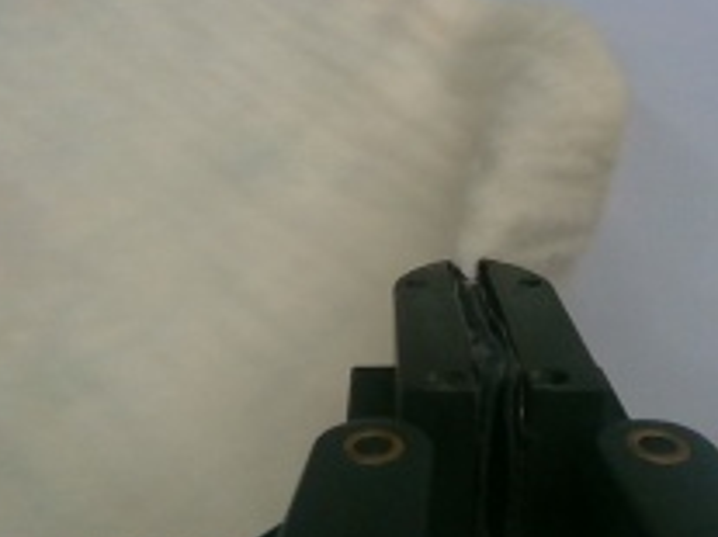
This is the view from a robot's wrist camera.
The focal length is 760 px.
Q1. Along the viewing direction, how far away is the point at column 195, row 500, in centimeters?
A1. Depth: 14.7 centimeters.

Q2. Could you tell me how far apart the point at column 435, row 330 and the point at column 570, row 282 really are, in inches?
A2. Best guess: 3.1 inches.

